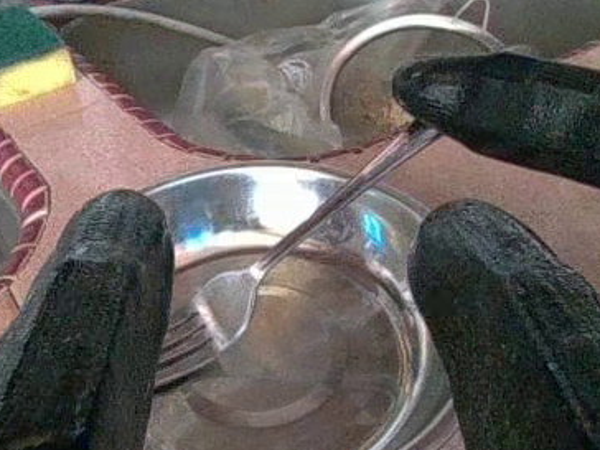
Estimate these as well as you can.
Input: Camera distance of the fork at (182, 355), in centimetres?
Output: 22.4 cm
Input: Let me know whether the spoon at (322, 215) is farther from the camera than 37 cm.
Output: No
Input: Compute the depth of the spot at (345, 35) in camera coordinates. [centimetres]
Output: 61.4 cm
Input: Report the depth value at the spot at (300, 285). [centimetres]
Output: 24.6 cm
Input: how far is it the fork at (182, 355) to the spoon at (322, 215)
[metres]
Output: 0.068 m
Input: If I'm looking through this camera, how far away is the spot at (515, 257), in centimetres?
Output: 8.6 cm
